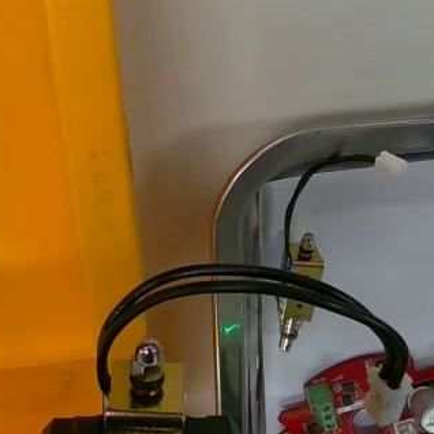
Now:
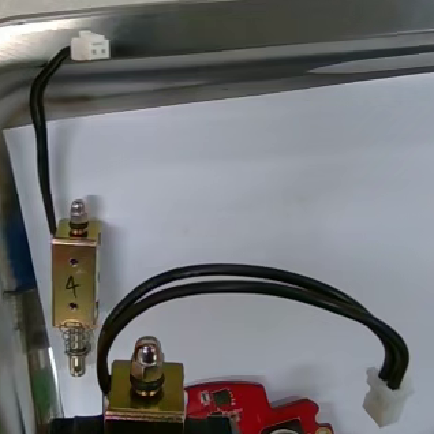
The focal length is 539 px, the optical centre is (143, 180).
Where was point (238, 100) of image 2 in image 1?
[424, 161]
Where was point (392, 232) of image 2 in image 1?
out of view
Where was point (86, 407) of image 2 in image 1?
[284, 371]
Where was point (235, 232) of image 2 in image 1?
[407, 251]
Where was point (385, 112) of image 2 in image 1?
out of view
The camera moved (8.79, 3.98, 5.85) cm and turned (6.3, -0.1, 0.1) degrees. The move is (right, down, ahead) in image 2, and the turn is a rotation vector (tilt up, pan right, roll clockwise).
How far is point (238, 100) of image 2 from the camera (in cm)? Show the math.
Same point in image 1: (424, 161)
Lens distortion: small
Corrected for the turn = (424, 161) rotated by (-6.3, 0.1, -0.1) degrees = (426, 220)
Disparity in x = 426 - 238 = 188 px
Pixels from centre = 426 - 143 = 283 px
Depth = (focal length * move right - pixels from centre * move ahead) / disparity = (539 * 8.79 - 283 * 5.85) / 188 = (4737.81 - 1655.55) / 188 = 3082.26 / 188 = 16.4 cm
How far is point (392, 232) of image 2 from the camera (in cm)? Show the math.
Same point in image 1: out of view, so can't triangulate
Depth by eye ≈ 17.7 cm
